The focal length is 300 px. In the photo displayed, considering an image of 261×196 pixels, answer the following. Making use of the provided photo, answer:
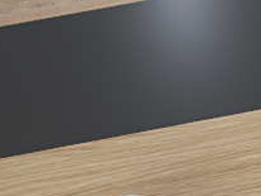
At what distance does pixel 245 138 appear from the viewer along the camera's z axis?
27.6 cm

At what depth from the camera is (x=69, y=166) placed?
1.010 ft

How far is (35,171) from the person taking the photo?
31.4 centimetres

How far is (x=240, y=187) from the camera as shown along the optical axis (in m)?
0.249
